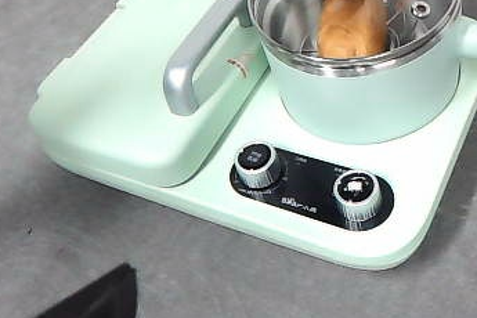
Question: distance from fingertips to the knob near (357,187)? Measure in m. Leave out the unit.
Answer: 0.33

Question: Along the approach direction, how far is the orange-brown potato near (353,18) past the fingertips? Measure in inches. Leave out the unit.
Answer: 14

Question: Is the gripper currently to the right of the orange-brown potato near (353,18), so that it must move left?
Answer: no

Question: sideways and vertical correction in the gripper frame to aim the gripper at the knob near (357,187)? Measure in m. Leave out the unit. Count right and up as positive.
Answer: (0.03, -0.13)

